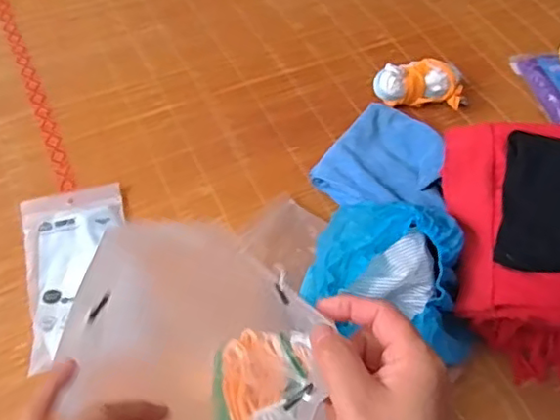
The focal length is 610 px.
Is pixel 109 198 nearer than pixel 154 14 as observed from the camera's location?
Yes

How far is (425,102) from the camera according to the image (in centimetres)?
86.1

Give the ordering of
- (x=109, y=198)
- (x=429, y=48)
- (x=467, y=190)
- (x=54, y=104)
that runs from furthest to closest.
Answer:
(x=429, y=48) → (x=54, y=104) → (x=109, y=198) → (x=467, y=190)

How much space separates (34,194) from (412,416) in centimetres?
61.3

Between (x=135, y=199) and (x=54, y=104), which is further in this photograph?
(x=54, y=104)

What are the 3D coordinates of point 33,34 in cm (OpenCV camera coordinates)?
(-37.9, -27.0, 95.9)

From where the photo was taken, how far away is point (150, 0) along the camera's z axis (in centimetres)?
103.4

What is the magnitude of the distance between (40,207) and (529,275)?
554 mm

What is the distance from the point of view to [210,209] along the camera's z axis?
2.491 ft

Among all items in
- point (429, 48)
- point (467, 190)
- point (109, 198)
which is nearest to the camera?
point (467, 190)

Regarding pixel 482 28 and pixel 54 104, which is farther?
pixel 482 28

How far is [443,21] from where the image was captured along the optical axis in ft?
3.360

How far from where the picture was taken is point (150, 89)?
0.896m

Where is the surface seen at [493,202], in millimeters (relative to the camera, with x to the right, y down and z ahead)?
(222, -8, 635)

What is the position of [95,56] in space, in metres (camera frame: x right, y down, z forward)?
(-0.277, -0.231, 0.932)

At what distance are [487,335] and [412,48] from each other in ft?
1.668

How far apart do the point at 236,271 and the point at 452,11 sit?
27.50 inches

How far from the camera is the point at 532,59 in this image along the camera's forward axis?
3.021ft

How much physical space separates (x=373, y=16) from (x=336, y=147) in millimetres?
353

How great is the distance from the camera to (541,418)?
63.3 cm

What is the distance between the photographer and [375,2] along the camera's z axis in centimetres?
104.9

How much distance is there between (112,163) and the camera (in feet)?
2.633

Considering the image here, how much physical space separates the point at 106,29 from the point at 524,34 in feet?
2.236
